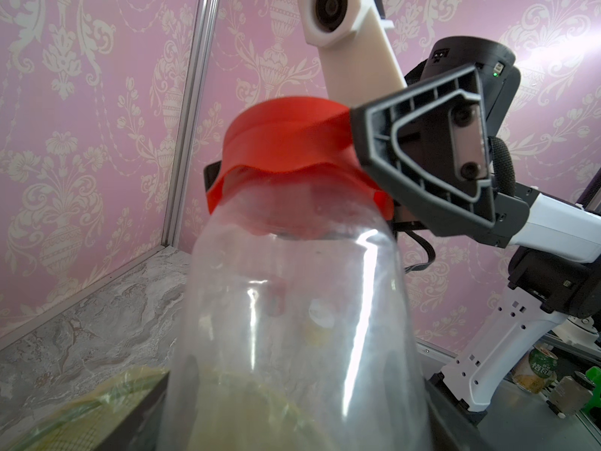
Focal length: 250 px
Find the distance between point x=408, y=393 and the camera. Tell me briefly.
6.2 centimetres, roughly.
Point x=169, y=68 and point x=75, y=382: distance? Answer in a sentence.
My estimate is 61.8 centimetres.
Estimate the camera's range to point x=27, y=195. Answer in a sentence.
It's about 38.8 centimetres away.
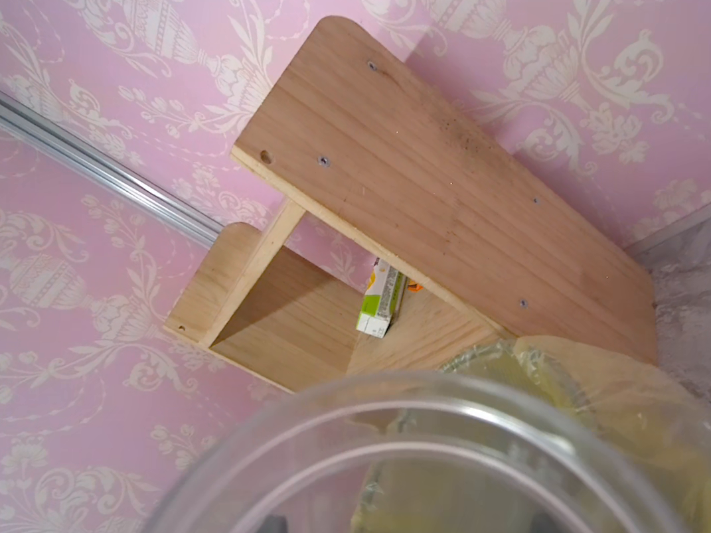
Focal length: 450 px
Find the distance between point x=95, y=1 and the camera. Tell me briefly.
62.3 centimetres, roughly.
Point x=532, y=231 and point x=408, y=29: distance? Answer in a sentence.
My estimate is 25.4 centimetres.
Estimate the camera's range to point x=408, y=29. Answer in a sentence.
It's about 51.0 centimetres away.
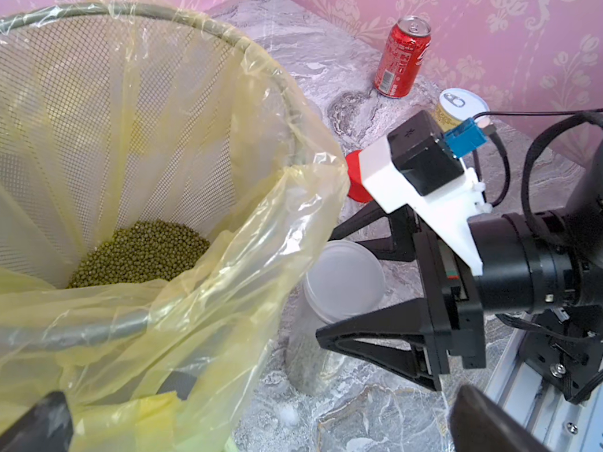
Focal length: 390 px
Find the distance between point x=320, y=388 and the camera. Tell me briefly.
39.3 centimetres, roughly.
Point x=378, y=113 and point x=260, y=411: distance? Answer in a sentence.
My estimate is 47.0 centimetres.
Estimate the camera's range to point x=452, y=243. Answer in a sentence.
It's about 24.1 centimetres away.
